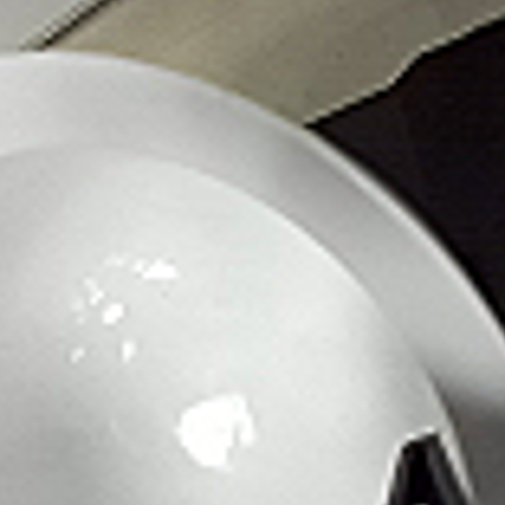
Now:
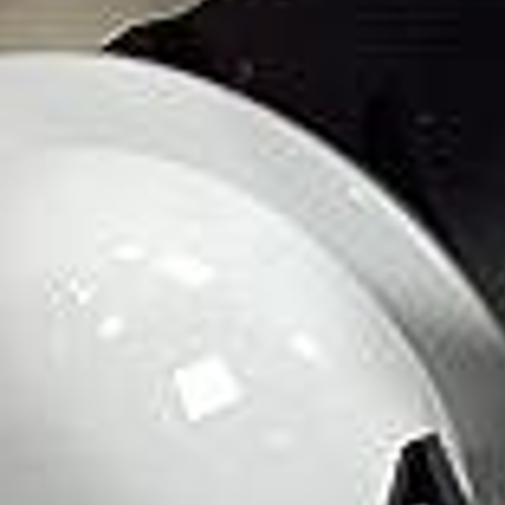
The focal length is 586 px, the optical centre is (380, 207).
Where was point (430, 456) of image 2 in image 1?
on the gripper
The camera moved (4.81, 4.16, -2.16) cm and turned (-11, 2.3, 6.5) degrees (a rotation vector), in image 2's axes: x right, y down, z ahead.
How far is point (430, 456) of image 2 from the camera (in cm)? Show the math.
Same point in image 1: it moves with the camera, so can't triangulate
Depth by eye ≈ 12.3 cm
